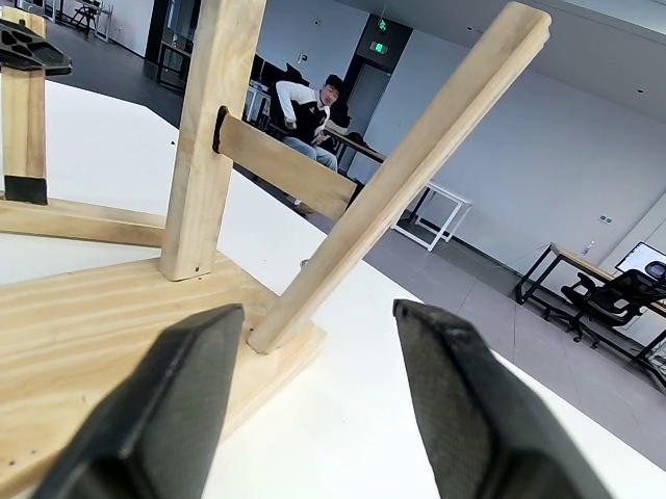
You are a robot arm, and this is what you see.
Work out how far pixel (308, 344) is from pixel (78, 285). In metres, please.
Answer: Around 0.162 m
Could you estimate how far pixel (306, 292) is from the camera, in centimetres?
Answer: Around 19.3 cm
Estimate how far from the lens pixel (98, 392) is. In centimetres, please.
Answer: Around 15.6 cm
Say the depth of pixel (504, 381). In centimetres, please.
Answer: Around 6.2 cm
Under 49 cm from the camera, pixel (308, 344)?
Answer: Yes
